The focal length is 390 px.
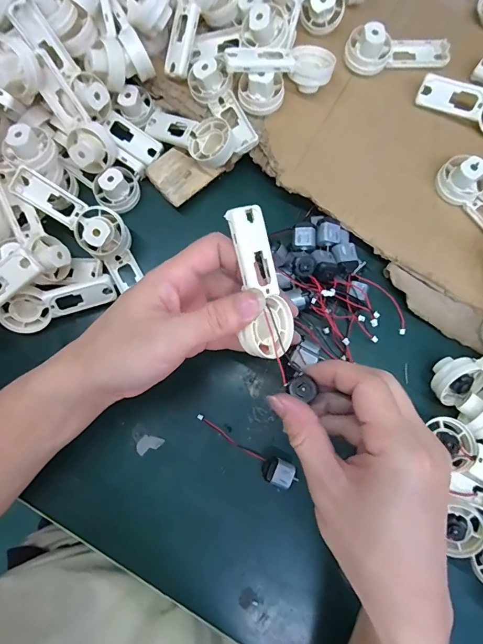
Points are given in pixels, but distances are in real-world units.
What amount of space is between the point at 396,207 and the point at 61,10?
12.51 inches

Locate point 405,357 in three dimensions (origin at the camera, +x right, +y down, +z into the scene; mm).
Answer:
(139, 31, 334)

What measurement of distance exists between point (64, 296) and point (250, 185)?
18.7cm

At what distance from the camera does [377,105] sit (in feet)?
1.163

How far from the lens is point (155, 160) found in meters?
0.359

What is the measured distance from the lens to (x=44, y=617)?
0.264 m

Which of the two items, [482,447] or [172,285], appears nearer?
[172,285]

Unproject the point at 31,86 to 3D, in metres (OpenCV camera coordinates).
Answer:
(-0.166, -0.186, 0.309)

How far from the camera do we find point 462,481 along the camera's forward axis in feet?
1.021

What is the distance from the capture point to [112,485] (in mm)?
320

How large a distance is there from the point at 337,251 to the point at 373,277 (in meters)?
0.047

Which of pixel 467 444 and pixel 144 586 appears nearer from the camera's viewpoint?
pixel 467 444

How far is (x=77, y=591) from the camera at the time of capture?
29.8 cm

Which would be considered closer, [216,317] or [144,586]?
[216,317]

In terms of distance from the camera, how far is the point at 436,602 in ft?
0.649

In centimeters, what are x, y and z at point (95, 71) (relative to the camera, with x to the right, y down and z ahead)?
(-12.6, -21.5, 33.7)

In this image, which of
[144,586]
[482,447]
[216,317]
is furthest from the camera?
[144,586]

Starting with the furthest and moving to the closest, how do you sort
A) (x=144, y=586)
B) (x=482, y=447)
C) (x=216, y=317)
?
1. (x=144, y=586)
2. (x=482, y=447)
3. (x=216, y=317)

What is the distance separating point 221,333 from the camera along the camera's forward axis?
0.226 m

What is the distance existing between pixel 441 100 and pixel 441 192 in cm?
8.2

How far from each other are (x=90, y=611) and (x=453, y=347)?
351mm

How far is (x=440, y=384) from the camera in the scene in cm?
30.4

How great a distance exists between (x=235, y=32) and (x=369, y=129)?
0.149 m
